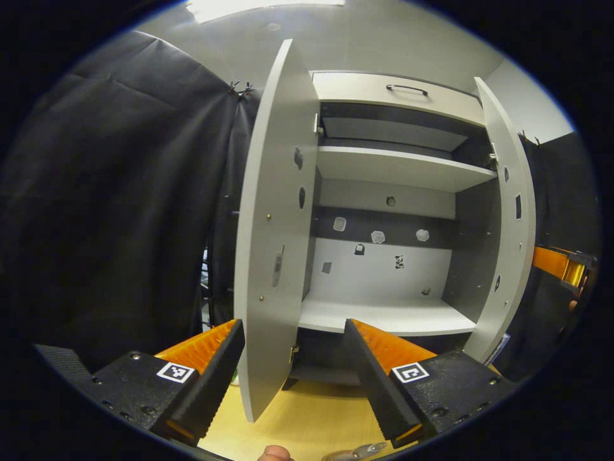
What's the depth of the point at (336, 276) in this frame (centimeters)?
68 centimeters.
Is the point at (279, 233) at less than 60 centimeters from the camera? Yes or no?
Yes.
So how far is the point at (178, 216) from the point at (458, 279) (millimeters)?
907 millimeters.
